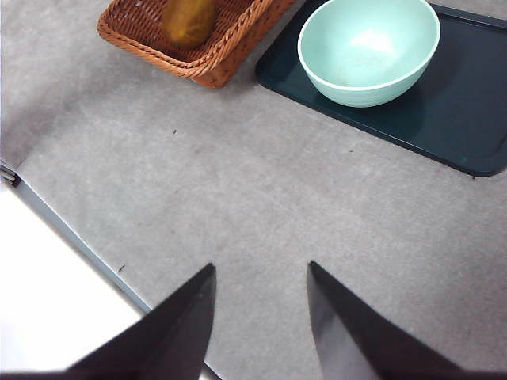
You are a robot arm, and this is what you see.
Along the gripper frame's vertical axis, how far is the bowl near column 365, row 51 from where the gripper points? up: 7.1 cm
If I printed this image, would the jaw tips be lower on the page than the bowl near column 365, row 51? yes
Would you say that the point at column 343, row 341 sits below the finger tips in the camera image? yes
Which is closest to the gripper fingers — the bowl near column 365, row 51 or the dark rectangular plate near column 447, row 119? the dark rectangular plate
